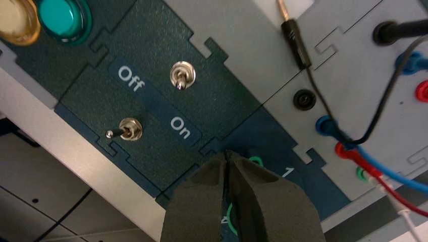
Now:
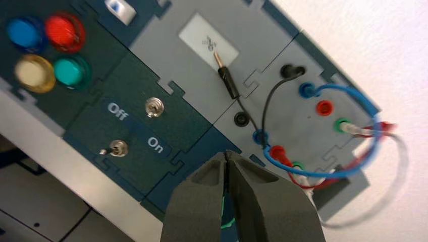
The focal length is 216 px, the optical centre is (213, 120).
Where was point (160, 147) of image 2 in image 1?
[186, 132]
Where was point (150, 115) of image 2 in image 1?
[175, 86]
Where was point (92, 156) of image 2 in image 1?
[94, 136]
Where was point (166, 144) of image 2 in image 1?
[195, 128]
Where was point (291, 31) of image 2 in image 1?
out of view
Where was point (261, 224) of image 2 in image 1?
on the gripper
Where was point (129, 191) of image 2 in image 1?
[142, 185]
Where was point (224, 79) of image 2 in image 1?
[291, 40]
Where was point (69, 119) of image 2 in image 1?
[64, 85]
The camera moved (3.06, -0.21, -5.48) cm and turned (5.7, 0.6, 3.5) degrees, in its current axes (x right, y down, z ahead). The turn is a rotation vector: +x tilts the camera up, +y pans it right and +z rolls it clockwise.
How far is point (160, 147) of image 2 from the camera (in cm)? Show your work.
In image 1: (186, 132)
Lens distortion: small
Corrected for the turn = (186, 132) rotated by (-5.7, -0.6, -3.5) degrees = (185, 155)
Shift in x = 185 − 160 = 25 px
Pixels from centre = 185 − 213 = -28 px
Depth = (focal length × move right − pixels from centre × move ahead) / shift = (216 × 3.06 − (-28) × (-5.48)) / 25 = (660.96 − 153.44) / 25 = 507.52 / 25 = 20.3 cm
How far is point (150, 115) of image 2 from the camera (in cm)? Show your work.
In image 1: (175, 86)
Lens distortion: small
Corrected for the turn = (175, 86) rotated by (-5.7, -0.6, -3.5) degrees = (172, 110)
Shift in x = 172 − 150 = 22 px
Pixels from centre = 172 − 213 = -41 px
Depth = (focal length × move right − pixels from centre × move ahead) / shift = (216 × 3.06 − (-41) × (-5.48)) / 22 = (660.96 − 224.68) / 22 = 436.28 / 22 = 19.8 cm
